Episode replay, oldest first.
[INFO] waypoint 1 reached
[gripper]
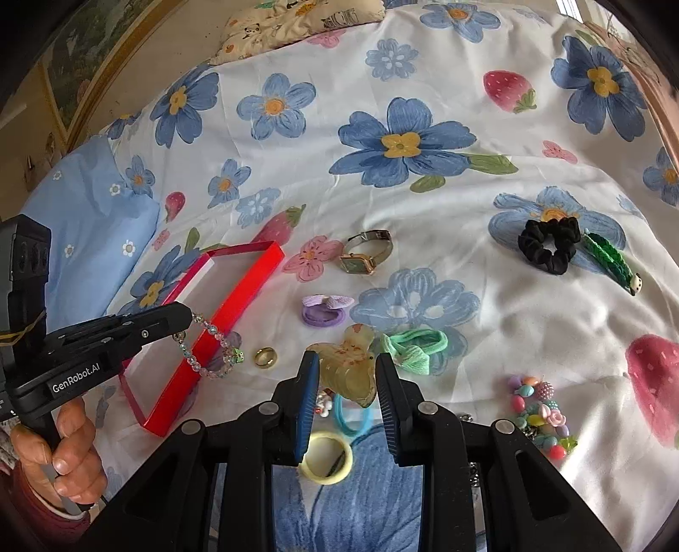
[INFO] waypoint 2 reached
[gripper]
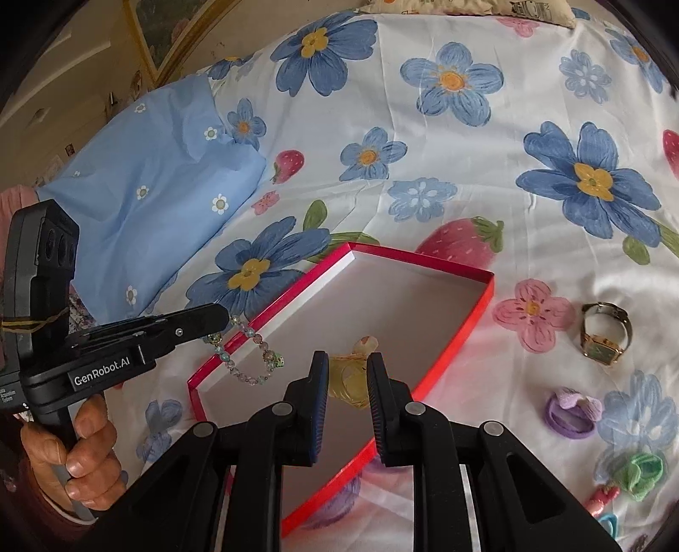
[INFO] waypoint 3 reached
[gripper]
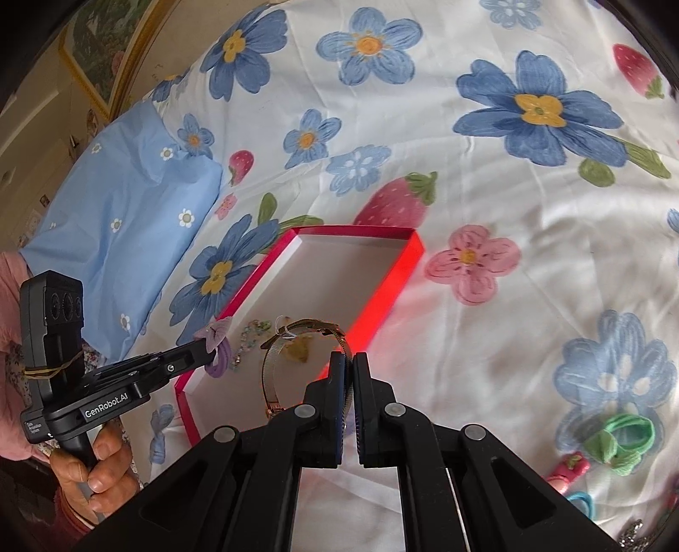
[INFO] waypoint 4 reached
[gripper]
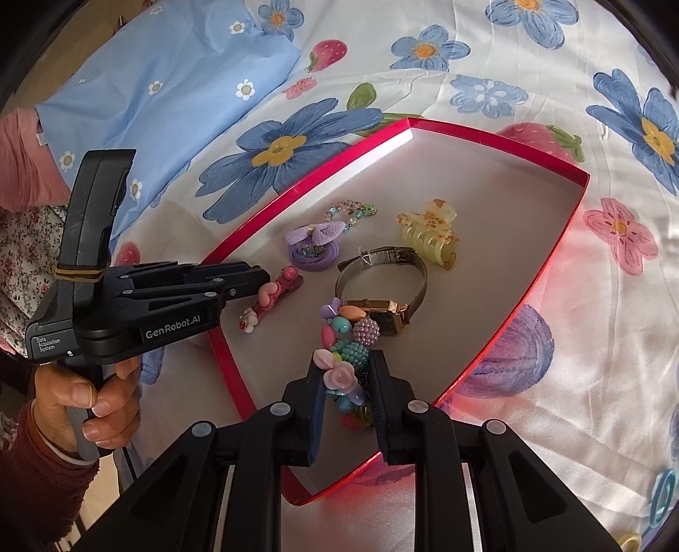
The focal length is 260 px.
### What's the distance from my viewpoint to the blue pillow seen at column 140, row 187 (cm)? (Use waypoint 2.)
55.9 cm

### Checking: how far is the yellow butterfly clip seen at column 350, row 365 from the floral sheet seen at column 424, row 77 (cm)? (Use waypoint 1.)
56.3 cm

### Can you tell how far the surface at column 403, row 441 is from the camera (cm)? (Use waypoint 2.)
6.5 cm

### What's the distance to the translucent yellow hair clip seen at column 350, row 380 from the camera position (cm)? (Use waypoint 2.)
12.2 cm

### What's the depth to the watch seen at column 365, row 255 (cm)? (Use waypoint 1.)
27.5 cm

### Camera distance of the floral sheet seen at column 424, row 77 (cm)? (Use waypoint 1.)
38.3 cm

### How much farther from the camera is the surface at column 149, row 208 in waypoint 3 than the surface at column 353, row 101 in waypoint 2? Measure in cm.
14.4 cm

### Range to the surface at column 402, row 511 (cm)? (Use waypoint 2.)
12.2 cm

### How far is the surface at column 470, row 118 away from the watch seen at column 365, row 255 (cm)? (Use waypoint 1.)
40.7 cm

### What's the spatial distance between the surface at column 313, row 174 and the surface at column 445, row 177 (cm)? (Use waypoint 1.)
26.5 cm

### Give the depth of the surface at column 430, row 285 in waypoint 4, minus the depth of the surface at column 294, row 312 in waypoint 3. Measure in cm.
-13.1 cm

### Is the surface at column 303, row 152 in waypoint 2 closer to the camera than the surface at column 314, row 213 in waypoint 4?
no

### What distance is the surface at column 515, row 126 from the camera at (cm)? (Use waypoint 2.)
30.8 cm

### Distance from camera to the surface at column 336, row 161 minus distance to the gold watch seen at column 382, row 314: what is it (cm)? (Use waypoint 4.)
10.9 cm

